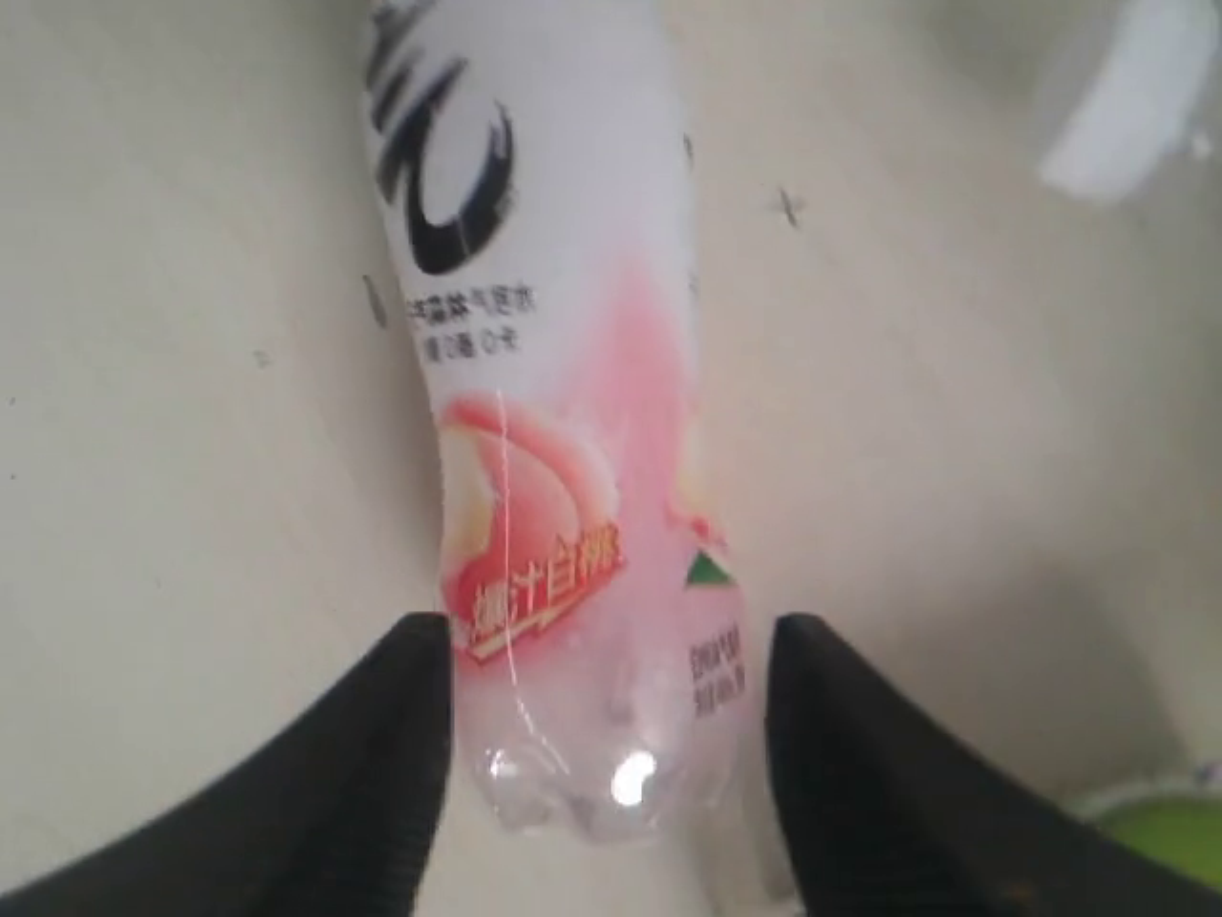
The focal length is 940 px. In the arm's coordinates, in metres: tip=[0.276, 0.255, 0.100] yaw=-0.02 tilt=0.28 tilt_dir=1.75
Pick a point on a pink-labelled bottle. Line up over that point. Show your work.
Pink-labelled bottle: pixel (552, 480)
Going straight down, the gripper lands at: (617, 566)
Error right in the image ~ -0.012 m
Error up in the image ~ 0.016 m
Image right, in the arm's axes = (cos(yaw), sin(yaw)) = (cos(-0.02), sin(-0.02)) = (1.000, -0.020)
Image up, in the arm's axes = (-sin(yaw), cos(yaw)) = (0.020, 1.000)
Move = error right * image right + error up * image up = -0.012 * (1.000, -0.020) + 0.016 * (0.020, 1.000) = (-0.012, 0.016) m
New position = tip + move = (0.276, 0.255) + (-0.012, 0.016) = (0.264, 0.271) m
Length of the move = sqrt((-0.012)**2 + 0.016**2) = 0.02000 m
Lined up before the move (within 0.02 m)? 0.02000 >= 0.02, so no
